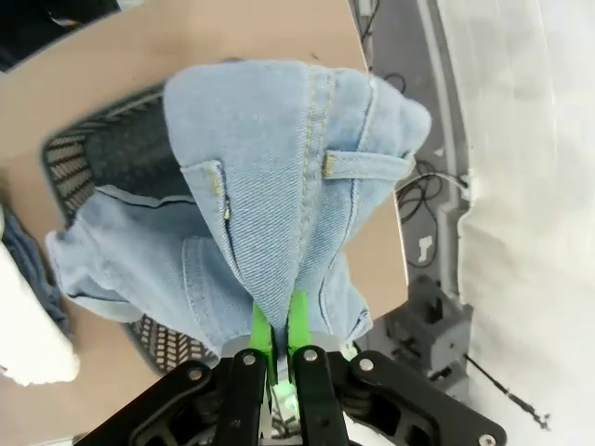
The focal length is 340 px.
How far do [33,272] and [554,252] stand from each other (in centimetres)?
170.0

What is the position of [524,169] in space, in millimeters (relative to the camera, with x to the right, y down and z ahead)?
(984, -265, 1222)

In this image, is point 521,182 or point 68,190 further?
point 521,182

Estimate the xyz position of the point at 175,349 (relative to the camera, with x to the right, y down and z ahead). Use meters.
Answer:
(-0.158, 0.153, 0.399)

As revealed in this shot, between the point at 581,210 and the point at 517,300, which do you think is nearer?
the point at 581,210

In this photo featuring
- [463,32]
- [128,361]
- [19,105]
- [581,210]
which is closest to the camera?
[19,105]

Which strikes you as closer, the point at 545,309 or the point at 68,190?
the point at 68,190

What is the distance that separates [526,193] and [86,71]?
1.577 metres

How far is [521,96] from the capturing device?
1098 mm

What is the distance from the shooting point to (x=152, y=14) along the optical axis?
1.079 feet

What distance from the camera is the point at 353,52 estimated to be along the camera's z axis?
16.78 inches

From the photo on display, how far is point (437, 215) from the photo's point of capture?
1750 millimetres

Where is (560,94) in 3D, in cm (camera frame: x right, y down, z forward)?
(98.4, -51.2, 91.7)

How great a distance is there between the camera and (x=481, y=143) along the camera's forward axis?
1.421m

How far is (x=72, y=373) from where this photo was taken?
0.379 meters

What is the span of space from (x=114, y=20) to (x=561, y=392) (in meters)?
2.179

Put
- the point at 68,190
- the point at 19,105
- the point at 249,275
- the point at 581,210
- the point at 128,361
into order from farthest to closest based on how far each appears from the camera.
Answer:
the point at 581,210 → the point at 128,361 → the point at 19,105 → the point at 68,190 → the point at 249,275

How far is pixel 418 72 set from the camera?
1424 mm

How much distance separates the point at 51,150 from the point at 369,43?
1.400 meters

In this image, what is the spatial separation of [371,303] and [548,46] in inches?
46.34

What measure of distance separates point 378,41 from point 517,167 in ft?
2.733

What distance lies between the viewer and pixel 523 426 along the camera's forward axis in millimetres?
1555

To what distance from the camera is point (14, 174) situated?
1.080ft
